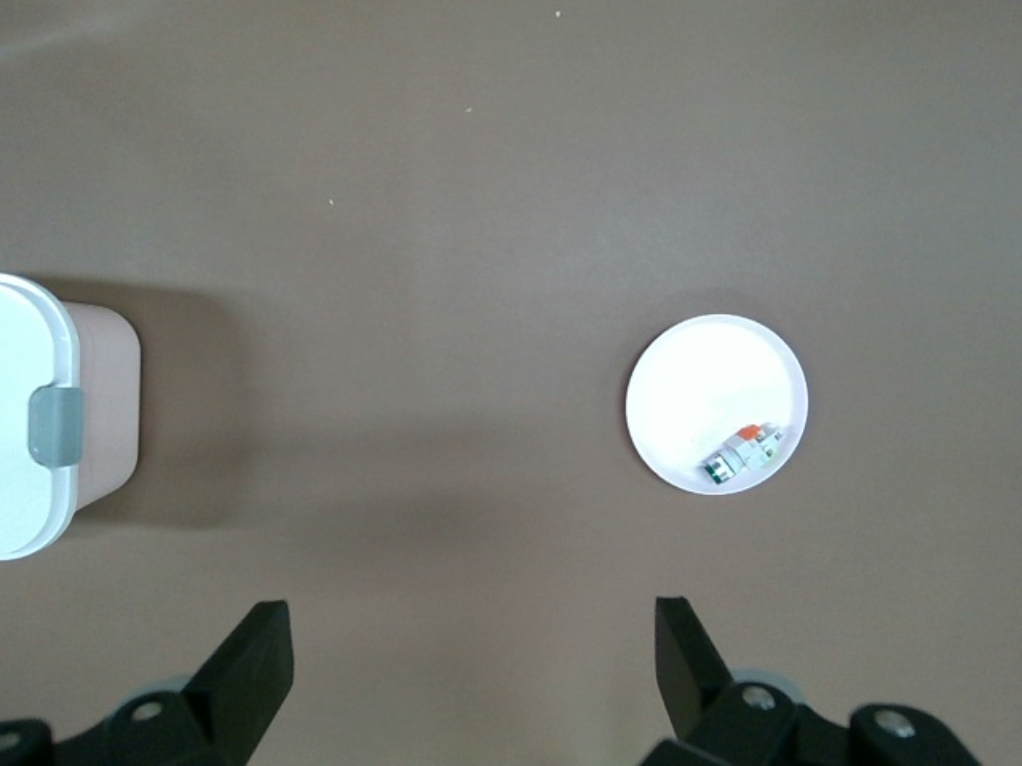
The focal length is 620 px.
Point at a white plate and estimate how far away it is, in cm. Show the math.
Pixel: (719, 374)
Endpoints: (626, 404), (807, 404)
Apparent size = 807 - 626 = 181 px
Actual size ≈ 18.3 cm
Distance from the camera = focal length × actual size / apparent size = 620 × 18.3 / 181 = 62.7 cm
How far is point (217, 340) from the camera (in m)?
0.647
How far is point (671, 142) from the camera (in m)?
0.621
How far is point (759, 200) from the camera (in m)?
0.623
